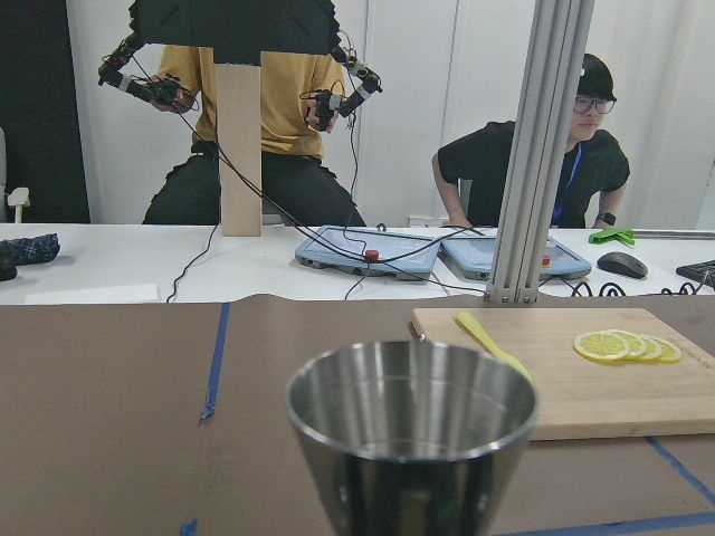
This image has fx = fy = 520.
> I need to know if the point at (279, 91) is closer than 2000 millimeters to the camera.
Options: No | Yes
Yes
> Is the point at (522, 237) less than 300 millimeters out from the lens?
Options: Yes | No
No
> Give me the depth of the point at (203, 201).
Options: 1433 millimeters | 2392 millimeters | 3992 millimeters
1433 millimeters
> Please tell me the depth of the point at (135, 294) as seen from the camera.
Options: 923 millimeters | 1785 millimeters | 3453 millimeters
923 millimeters
> Which lies at a shorter distance from the camera: the point at (143, 413) or the point at (116, 312)?
Options: the point at (143, 413) | the point at (116, 312)
the point at (143, 413)
> Based on this photo, what's the distance between the point at (116, 312) and the point at (135, 294)?
Options: 86 millimeters | 290 millimeters | 158 millimeters | 47 millimeters
290 millimeters
> Depth of the point at (273, 399) from the viewer?
Options: 308 millimeters | 116 millimeters | 189 millimeters | 501 millimeters
501 millimeters
